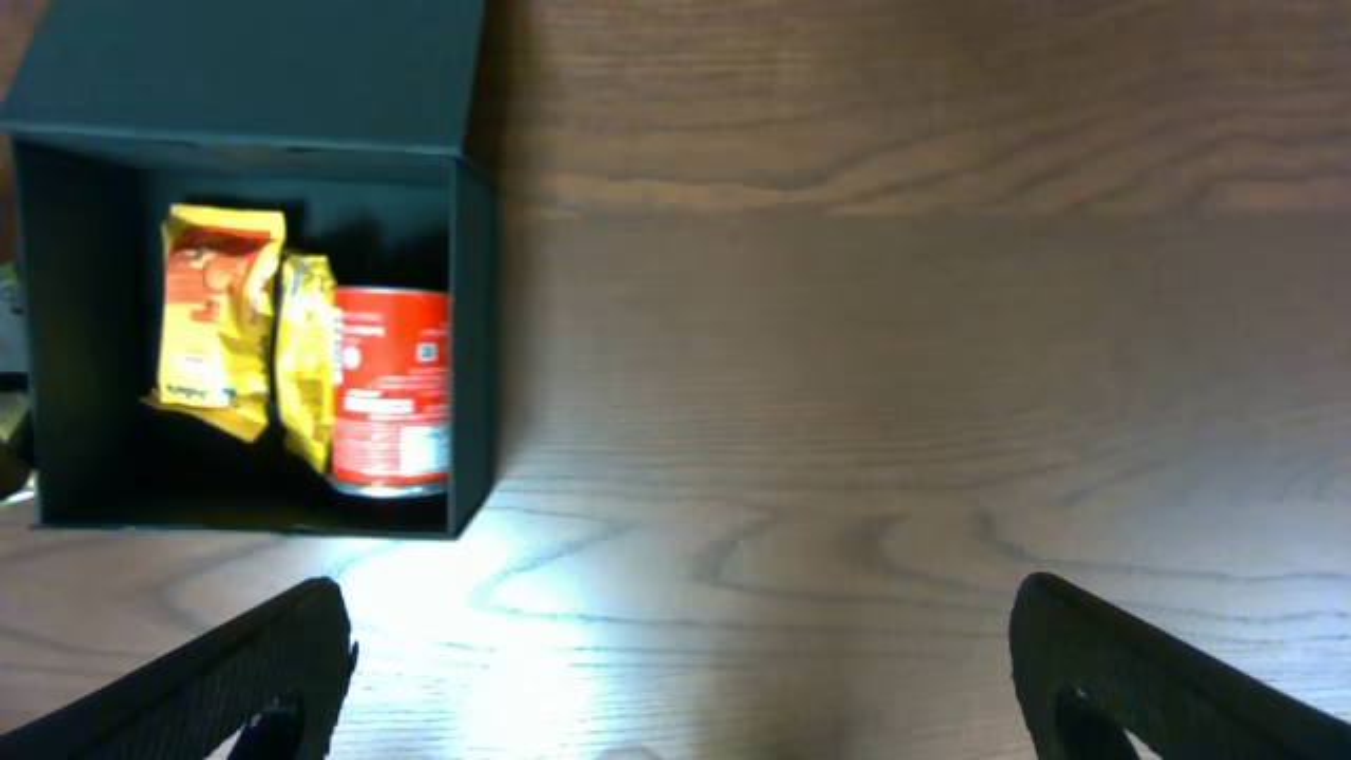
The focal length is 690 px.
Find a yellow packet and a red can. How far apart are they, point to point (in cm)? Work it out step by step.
Yellow packet: pixel (307, 275), depth ≈ 34.9 cm
Red can: pixel (391, 362), depth ≈ 33.1 cm
Offset across the image ≈ 6.8 cm
Depth offset = 34.9 − 33.1 = 1.8 cm
Straight-line distance = √(offset across the image² + depth offset²) = √(6.8² + 1.8²) = 7.0 cm
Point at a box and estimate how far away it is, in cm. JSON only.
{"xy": [256, 104], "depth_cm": 29.9}
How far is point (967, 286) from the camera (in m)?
0.403
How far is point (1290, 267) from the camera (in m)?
0.408
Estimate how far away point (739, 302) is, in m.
0.399
